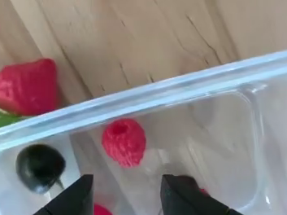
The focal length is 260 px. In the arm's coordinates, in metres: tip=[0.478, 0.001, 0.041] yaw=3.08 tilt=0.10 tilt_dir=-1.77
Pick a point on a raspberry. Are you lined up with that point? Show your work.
Raspberry: pixel (123, 143)
Where the gripper would land: (128, 168)
Gap right in the picture ~ -0.002 m
Gap up in the picture ~ 0.013 m
Picture right, in the arm's axes = (cos(yaw), sin(yaw)) = (cos(3.08), sin(3.08)) = (-0.998, 0.062)
Picture up, in the arm's axes = (-sin(yaw), cos(yaw)) = (-0.062, -0.998)
Move = gap right * picture right + gap up * picture up = -0.002 * (-0.998, 0.062) + 0.013 * (-0.062, -0.998) = (0.001, -0.013) m
New position = tip + move = (0.478, 0.001) + (0.001, -0.013) = (0.479, -0.012) m
Distance to move = sqrt(0.001**2 + (-0.013)**2) = 0.013 m
Lined up (within 0.02 m)? 0.013 < 0.02, so yes
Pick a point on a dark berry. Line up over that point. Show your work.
Dark berry: pixel (40, 166)
Where the gripper would land: (128, 168)
Gap right in the picture ~ -0.043 m
Gap up in the picture ~ 0.002 m
Picture right, in the arm's axes = (cos(yaw), sin(yaw)) = (cos(3.08), sin(3.08)) = (-0.998, 0.062)
Picture up, in the arm's axes = (-sin(yaw), cos(yaw)) = (-0.062, -0.998)
Move = gap right * picture right + gap up * picture up = -0.043 * (-0.998, 0.062) + 0.002 * (-0.062, -0.998) = (0.043, -0.005) m
New position = tip + move = (0.478, 0.001) + (0.043, -0.005) = (0.521, -0.004) m
Distance to move = sqrt(0.043**2 + (-0.005)**2) = 0.043 m
Lined up already (within 0.02 m)? 0.043 >= 0.02, so no
